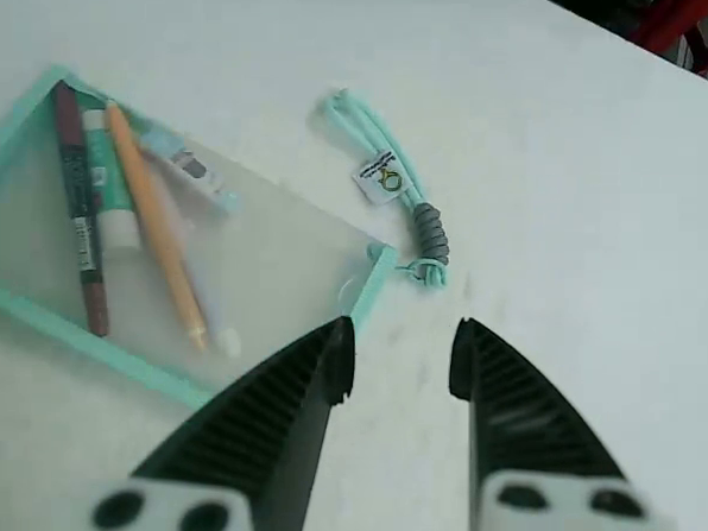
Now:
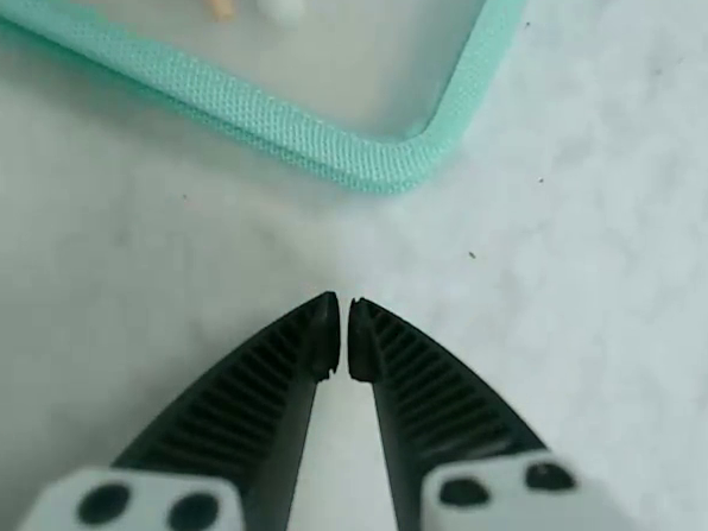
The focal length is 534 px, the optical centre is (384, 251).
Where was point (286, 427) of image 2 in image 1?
on the gripper
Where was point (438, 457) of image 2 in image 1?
on the gripper
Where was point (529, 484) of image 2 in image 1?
on the gripper
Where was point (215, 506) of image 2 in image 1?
on the gripper
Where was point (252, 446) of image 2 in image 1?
on the gripper
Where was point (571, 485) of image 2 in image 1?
on the gripper
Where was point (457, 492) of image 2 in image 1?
on the gripper
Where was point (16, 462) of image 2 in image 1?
out of view
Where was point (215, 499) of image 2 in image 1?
on the gripper
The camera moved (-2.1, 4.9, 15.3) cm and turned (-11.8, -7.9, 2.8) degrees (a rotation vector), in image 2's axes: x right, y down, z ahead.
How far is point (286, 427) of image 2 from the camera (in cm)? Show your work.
Same point in image 1: it moves with the camera, so can't triangulate
Estimated depth ≈ 10.1 cm
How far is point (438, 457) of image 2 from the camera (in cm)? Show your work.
Same point in image 1: it moves with the camera, so can't triangulate
Estimated depth ≈ 8.7 cm
